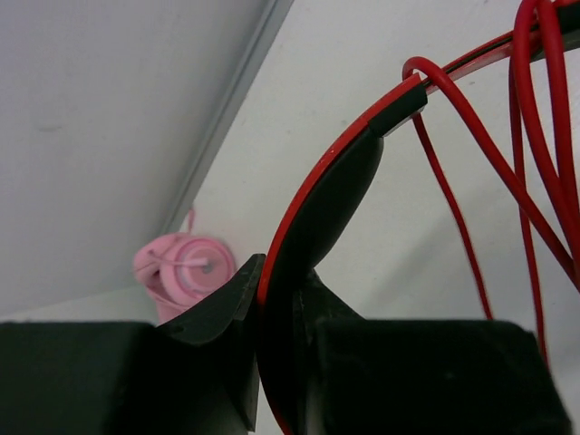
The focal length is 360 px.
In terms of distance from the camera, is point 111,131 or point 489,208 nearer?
point 489,208

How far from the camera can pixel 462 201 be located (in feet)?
1.147

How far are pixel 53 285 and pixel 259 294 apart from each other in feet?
2.223

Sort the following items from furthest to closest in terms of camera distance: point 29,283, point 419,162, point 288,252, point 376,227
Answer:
point 29,283 > point 376,227 > point 419,162 > point 288,252

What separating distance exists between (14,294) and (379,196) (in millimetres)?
611

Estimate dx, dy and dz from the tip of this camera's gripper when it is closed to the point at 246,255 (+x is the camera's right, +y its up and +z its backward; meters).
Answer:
(-0.064, -0.033, -0.383)

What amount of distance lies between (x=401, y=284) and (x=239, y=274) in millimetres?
311

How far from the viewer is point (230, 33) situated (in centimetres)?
51.1

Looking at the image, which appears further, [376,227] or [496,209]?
[376,227]

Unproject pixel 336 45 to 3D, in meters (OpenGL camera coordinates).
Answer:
(0.053, 0.211, -0.420)

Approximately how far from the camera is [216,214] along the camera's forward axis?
56.6 cm

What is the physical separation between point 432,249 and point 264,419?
0.370m

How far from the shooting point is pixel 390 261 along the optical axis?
0.399 meters

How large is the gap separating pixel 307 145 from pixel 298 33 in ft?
0.476

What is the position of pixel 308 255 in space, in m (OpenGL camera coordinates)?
(0.005, -0.010, -0.108)

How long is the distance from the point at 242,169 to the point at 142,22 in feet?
0.731

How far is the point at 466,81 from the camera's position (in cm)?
34.1

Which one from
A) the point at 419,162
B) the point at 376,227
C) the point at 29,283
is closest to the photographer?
the point at 419,162

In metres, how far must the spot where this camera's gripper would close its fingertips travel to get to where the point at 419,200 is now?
0.269

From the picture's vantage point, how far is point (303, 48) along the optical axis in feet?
1.471

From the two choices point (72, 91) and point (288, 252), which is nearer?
point (288, 252)

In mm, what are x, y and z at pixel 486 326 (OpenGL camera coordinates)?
(18, -10, -33)

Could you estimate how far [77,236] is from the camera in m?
0.590

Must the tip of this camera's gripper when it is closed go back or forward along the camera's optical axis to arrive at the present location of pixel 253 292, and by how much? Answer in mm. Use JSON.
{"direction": "back", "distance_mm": 48}

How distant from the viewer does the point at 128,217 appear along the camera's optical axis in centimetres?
63.1

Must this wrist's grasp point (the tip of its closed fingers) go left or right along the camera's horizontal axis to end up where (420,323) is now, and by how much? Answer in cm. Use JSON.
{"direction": "right", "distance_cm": 1.8}

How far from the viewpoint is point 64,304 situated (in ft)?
2.177
